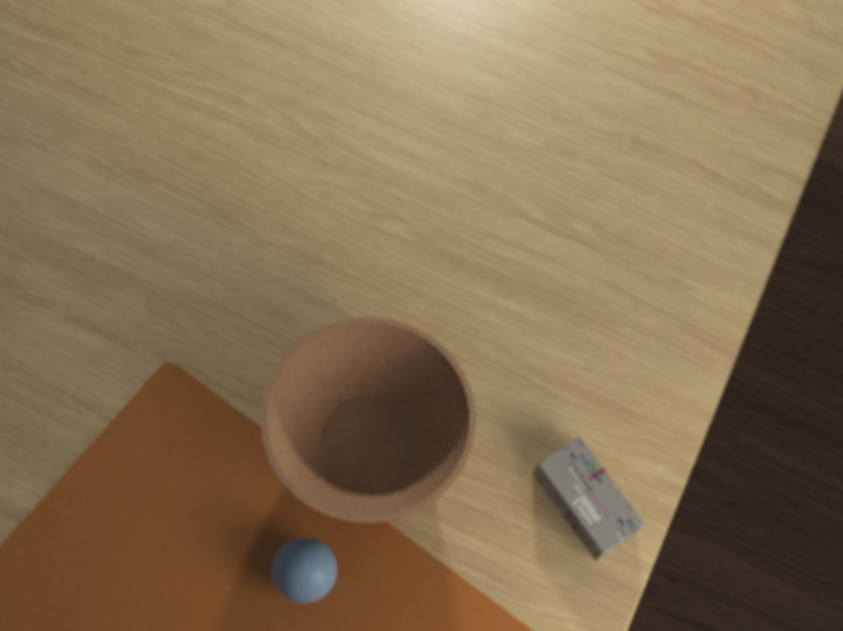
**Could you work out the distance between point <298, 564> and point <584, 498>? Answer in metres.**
0.183

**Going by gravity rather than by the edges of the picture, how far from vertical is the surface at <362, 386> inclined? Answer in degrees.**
35

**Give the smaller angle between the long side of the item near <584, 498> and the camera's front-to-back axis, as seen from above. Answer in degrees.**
39

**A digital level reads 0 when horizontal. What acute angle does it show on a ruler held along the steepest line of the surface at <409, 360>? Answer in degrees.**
62

